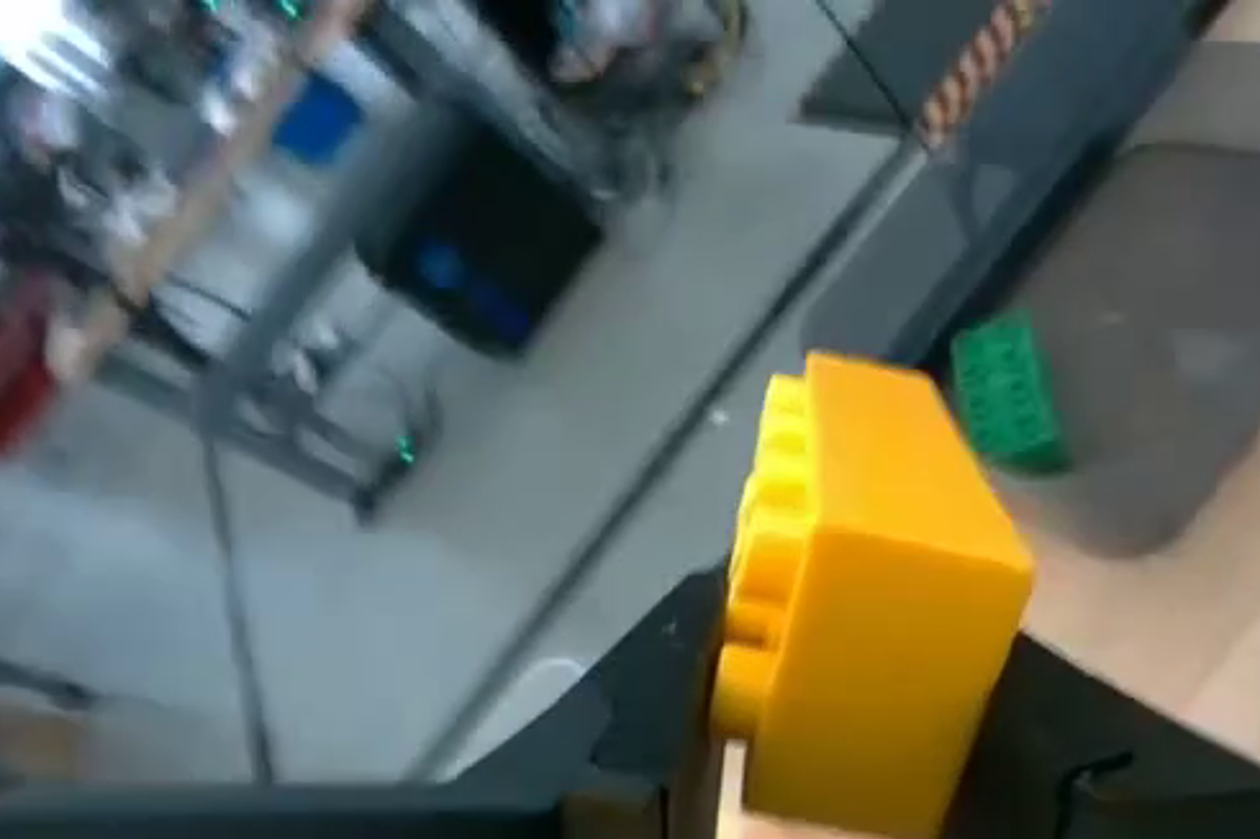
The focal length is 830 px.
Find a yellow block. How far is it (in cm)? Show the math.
Location: (881, 568)
Endpoints: (733, 571), (1017, 630)
Span in pixels = sqrt((1017 - 733)**2 + (630 - 571)**2) = 290 px
Real span ~ 2.7 cm
Depth = focal length * real span / span in pixels = 830 * 2.7 / 290 = 7.7 cm
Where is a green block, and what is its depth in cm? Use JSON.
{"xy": [999, 375], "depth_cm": 32.1}
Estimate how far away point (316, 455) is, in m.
2.686
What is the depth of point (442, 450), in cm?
246.6
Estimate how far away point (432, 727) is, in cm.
189.4
